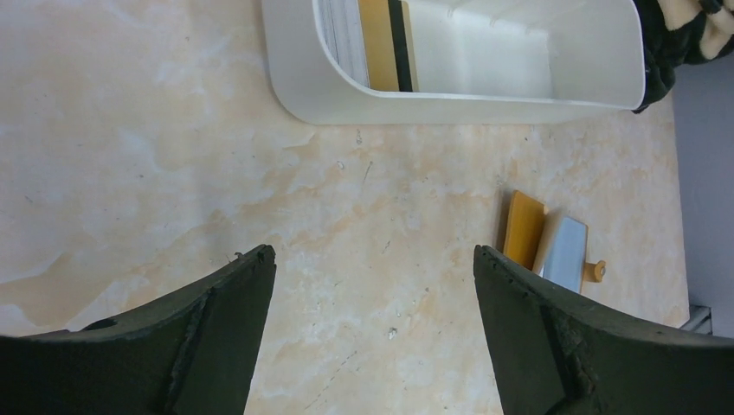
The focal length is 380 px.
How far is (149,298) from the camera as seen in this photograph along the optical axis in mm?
193

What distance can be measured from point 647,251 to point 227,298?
60.5 centimetres

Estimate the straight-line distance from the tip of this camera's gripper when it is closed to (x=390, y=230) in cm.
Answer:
13.0

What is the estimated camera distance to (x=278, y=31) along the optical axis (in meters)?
0.201

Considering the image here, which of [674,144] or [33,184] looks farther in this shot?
[674,144]

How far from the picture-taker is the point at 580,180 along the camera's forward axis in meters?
0.430

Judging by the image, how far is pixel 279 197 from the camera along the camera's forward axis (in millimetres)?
232

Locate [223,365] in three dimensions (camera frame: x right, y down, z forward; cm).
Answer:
(-4.0, 4.2, 10.0)

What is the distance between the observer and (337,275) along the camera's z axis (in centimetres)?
25.4

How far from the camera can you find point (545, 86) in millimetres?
393

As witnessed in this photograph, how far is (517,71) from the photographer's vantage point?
1.201 ft

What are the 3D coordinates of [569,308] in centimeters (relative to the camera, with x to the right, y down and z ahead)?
(4.5, 2.3, 8.5)

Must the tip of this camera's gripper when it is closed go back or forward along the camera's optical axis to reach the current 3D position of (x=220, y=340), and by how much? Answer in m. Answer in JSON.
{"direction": "back", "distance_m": 0.051}

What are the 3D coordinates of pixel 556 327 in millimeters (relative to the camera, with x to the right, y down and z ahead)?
(40, 26, 81)

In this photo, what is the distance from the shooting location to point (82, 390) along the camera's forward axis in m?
0.055

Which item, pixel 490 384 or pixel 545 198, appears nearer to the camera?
pixel 490 384

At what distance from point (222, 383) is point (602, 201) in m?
0.486

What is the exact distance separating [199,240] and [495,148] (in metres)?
0.263

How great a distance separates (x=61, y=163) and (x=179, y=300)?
13.7 centimetres

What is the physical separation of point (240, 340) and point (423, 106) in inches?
6.35

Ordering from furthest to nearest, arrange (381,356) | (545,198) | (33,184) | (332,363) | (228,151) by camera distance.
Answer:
(545,198), (381,356), (332,363), (228,151), (33,184)

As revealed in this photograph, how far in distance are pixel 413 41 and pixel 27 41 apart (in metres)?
0.230

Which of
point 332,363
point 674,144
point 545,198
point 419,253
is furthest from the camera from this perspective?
point 674,144

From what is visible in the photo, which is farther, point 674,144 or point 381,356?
point 674,144

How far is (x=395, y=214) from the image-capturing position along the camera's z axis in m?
0.282

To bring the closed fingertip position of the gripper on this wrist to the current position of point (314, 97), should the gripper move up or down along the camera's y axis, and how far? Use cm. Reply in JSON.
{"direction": "up", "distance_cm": 7.8}

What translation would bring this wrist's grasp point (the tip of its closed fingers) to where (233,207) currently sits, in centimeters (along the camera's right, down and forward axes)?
(-8.2, -2.0, 6.8)
